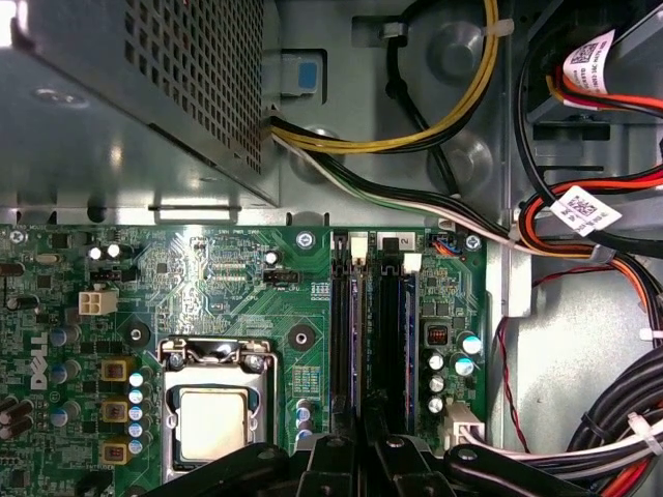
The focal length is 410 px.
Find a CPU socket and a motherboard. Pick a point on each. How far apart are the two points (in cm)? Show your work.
CPU socket: at (220, 380), depth ≈ 17.7 cm
Motherboard: at (164, 347), depth ≈ 18.1 cm
Difference in the image plane ≈ 2.9 cm
Depth difference = 18.1 − 17.7 = 0.4 cm
Distance = √(difference in the image plane² + depth difference²) = √(2.9² + 0.4²) = 2.9 cm
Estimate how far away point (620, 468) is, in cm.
12.4
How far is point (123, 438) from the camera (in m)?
0.18
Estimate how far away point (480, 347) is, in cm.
17.2
